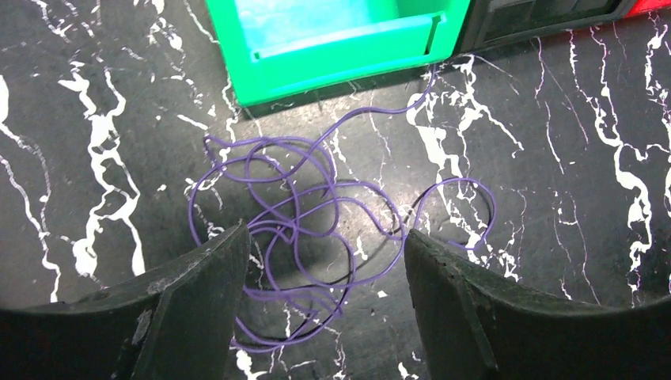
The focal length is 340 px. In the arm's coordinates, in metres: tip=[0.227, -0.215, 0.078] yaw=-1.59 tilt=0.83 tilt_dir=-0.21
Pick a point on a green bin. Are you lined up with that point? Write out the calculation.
Green bin: at (340, 59)
Where the gripper would land if lowered vertically: (304, 215)
Gap right in the image ≈ 0.012 m
Gap up in the image ≈ 0.082 m
Image right, in the arm's axes = (cos(yaw), sin(yaw)) = (cos(-1.59), sin(-1.59)) = (-0.019, -1.000)
Image up, in the arm's axes = (-sin(yaw), cos(yaw)) = (1.000, -0.019)
Move = gap right · image right + gap up · image up = 0.012 · (-0.019, -1.000) + 0.082 · (1.000, -0.019) = (0.082, -0.014) m
Target = tip + move = (0.227, -0.215) + (0.082, -0.014) = (0.309, -0.229) m
Length of the move = √(0.082² + (-0.014)²) = 0.083 m
Lined up (within 0.02 m)? 0.083 ≥ 0.02, so no
